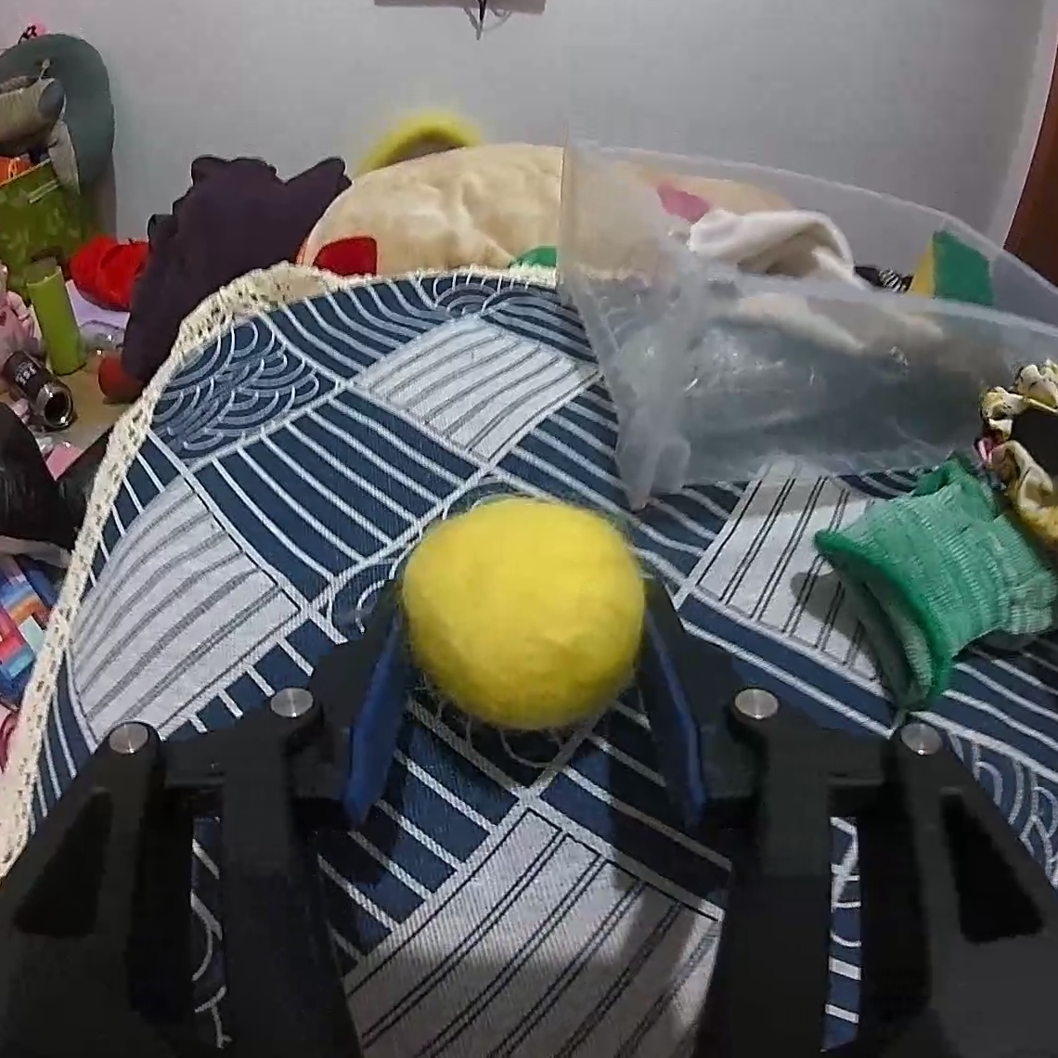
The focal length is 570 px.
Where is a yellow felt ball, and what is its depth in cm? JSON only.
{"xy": [523, 613], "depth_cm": 9.1}
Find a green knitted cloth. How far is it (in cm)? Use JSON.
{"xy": [952, 586], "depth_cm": 12.2}
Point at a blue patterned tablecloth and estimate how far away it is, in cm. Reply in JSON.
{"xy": [303, 445], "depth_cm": 18.7}
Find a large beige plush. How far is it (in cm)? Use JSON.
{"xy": [450, 205], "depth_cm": 60.1}
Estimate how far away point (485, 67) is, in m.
1.18
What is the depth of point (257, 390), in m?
0.21
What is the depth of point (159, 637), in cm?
12.5
